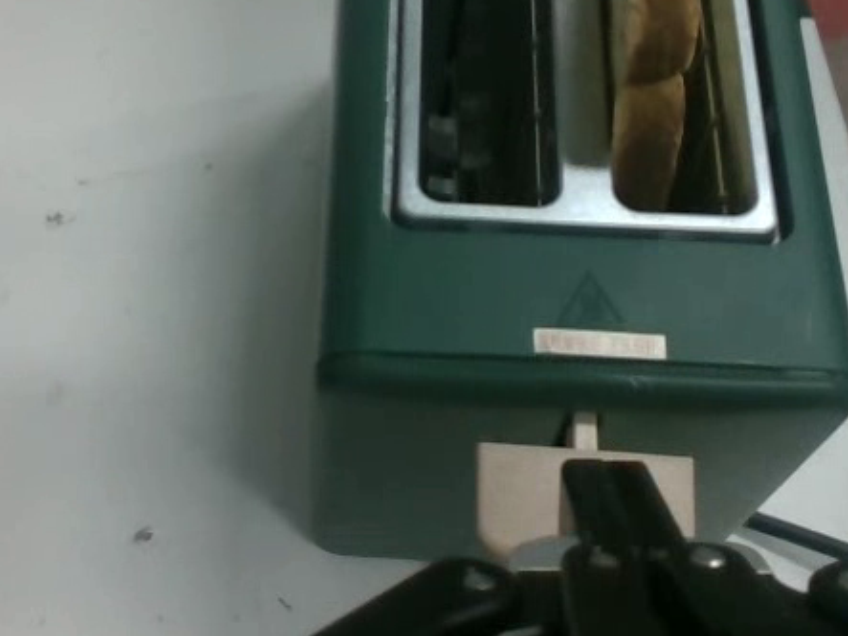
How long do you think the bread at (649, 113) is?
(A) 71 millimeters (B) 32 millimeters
(B)
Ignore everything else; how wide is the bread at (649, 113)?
16 millimeters
